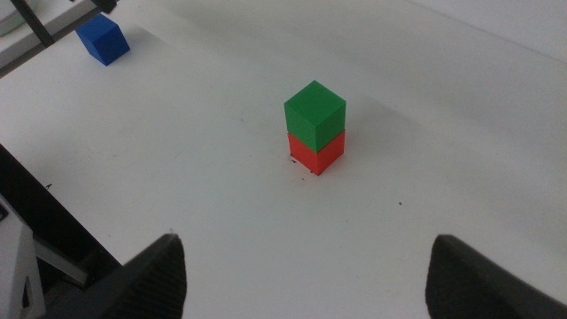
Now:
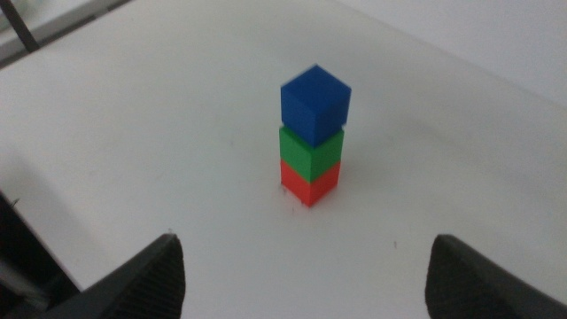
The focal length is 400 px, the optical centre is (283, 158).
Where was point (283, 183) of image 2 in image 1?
[291, 155]
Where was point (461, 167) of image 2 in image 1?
[463, 127]
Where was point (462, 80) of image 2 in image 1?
[464, 42]
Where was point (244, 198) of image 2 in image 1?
[256, 170]
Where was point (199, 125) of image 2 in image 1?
[210, 105]
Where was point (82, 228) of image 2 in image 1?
[111, 206]
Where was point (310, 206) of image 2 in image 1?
[318, 174]
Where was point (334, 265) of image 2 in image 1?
[343, 227]
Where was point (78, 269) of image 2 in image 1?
[111, 245]
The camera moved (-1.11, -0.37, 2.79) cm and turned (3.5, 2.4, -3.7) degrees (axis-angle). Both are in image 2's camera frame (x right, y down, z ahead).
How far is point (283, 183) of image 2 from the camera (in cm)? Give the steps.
In image 1: (291, 155)
Lens distortion: small
Without the rotation = (291, 155) rotated by (-3.5, -2.4, 3.7) degrees = (274, 179)
Parallax in x = 274 - 283 = -9 px, too small to triangulate
Depth ≈ 48.6 cm
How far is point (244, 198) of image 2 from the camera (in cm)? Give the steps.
In image 1: (256, 170)
Lens distortion: small
Without the rotation = (256, 170) rotated by (-3.5, -2.4, 3.7) degrees = (237, 192)
Parallax in x = 237 - 244 = -7 px, too small to triangulate
Depth ≈ 48.2 cm
